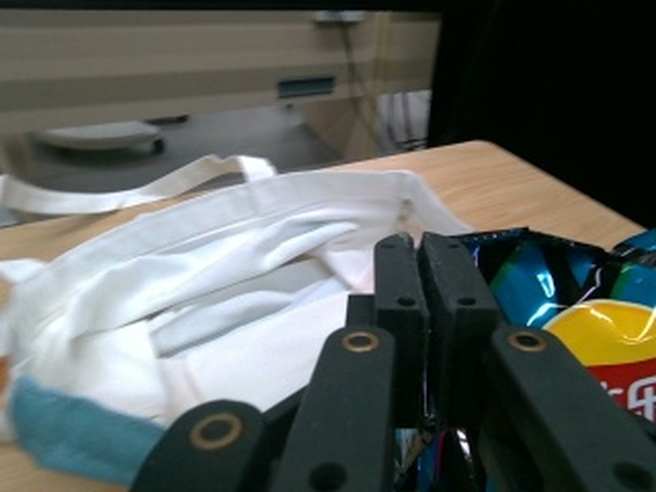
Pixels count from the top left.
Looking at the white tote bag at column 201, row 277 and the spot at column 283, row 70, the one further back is the spot at column 283, row 70.
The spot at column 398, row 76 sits 1.66 m from the camera.
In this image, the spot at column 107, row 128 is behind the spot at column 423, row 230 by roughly 1.38 m.
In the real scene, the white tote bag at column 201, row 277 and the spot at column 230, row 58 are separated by 1.19 m, point to point.
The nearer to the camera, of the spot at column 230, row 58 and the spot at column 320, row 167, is the spot at column 230, row 58.
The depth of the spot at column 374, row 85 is 1.63 m.
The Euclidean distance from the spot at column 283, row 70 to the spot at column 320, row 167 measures 0.47 m.
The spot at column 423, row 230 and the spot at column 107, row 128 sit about 1.70 m from each other.
